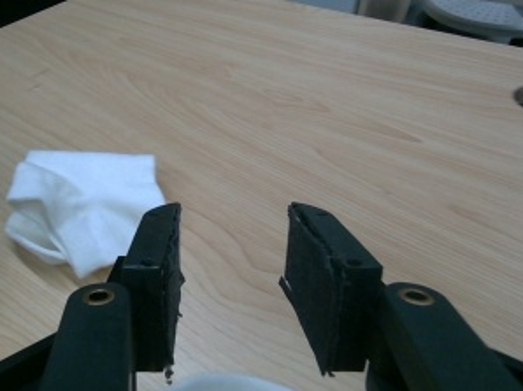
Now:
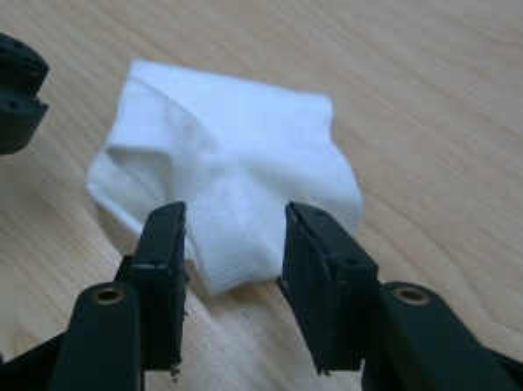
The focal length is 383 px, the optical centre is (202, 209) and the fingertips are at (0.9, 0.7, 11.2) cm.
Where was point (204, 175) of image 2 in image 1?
[69, 210]
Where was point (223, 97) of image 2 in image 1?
[86, 164]
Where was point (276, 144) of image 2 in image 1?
[119, 188]
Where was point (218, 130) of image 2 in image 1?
[82, 184]
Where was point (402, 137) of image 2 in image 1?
[213, 173]
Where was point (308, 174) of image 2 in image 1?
[138, 202]
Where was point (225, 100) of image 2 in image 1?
[87, 166]
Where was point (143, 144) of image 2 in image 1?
[26, 196]
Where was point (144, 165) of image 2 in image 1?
[32, 209]
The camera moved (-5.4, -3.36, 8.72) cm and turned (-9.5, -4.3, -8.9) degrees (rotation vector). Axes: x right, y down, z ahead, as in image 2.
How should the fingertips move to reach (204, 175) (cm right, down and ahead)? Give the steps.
Same point in image 1: (69, 210)
Lens distortion: small
With the camera's turn undone = (69, 210) rotated by (9.5, 4.3, 8.9) degrees = (105, 128)
Disparity in x = 105 - 204 = -99 px
Pixels from centre = 105 - 202 = -97 px
Depth = (focal length * move right - pixels from centre * move ahead) / disparity = (383 * (-5.4) - (-97) * 8.72) / (-99) = (-2068.2 - (-845.84)) / (-99) = -1222.36 / (-99) = 12.3 cm
Right of the camera = (x - centre x) * depth / focal length = (204 - 202) * 12.3 / 383 = 0.1 cm
Down from the camera = (y - centre y) * depth / focal length = (175 - 209) * 12.3 / 383 = -1.1 cm
Offset = (right, down, depth) - fingertips = (0.1, -1.1, 12.3) - (0.9, 0.7, 11.2) = (-0.8, -1.8, 1.1) cm
Between the fingers? no
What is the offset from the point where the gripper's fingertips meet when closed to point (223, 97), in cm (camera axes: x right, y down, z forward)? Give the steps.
Same point in image 1: (86, 164)
Lens distortion: small
With the camera's turn undone = (86, 164) rotated by (9.5, 4.3, 8.9) degrees = (126, 84)
Disparity in x = 126 - 223 = -97 px
Pixels from centre = 126 - 202 = -76 px
Depth = (focal length * move right - pixels from centre * move ahead) / disparity = (383 * (-5.4) - (-76) * 8.72) / (-97) = (-2068.2 - (-662.72)) / (-97) = -1405.48 / (-97) = 14.5 cm
Right of the camera = (x - centre x) * depth / focal length = (223 - 202) * 14.5 / 383 = 0.8 cm
Down from the camera = (y - centre y) * depth / focal length = (97 - 209) * 14.5 / 383 = -4.2 cm
Offset = (right, down, depth) - fingertips = (0.8, -4.2, 14.5) - (0.9, 0.7, 11.2) = (-0.1, -4.9, 3.3) cm
Between the fingers? no
